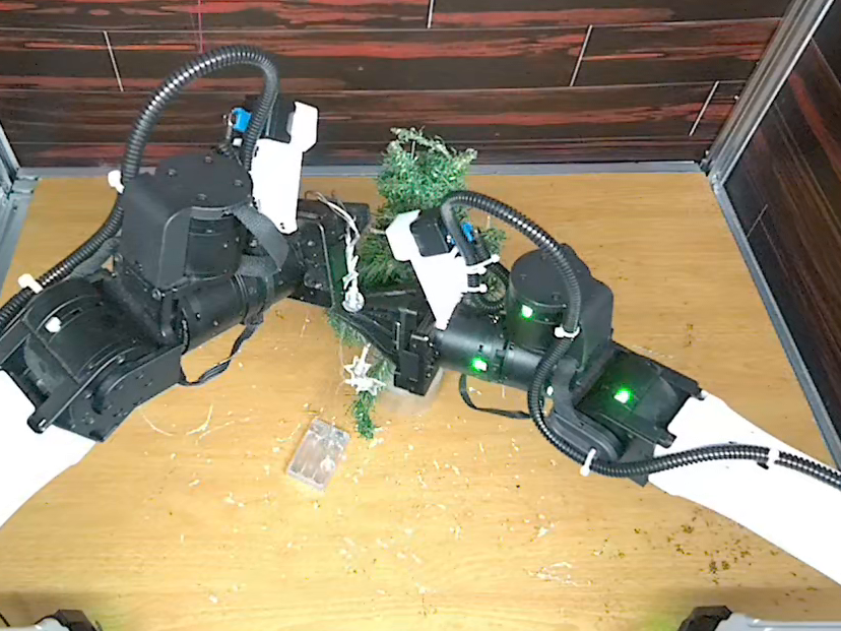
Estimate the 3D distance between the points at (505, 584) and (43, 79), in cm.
92.6
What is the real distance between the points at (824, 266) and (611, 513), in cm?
45.3
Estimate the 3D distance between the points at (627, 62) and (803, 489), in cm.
76.2
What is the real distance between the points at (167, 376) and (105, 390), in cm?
3.9
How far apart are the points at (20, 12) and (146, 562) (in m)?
0.733
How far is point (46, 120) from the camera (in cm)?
119.7
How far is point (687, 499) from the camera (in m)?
0.515
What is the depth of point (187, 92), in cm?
109.5
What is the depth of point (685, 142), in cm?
121.9
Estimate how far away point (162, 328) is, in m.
0.434
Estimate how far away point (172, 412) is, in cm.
95.4
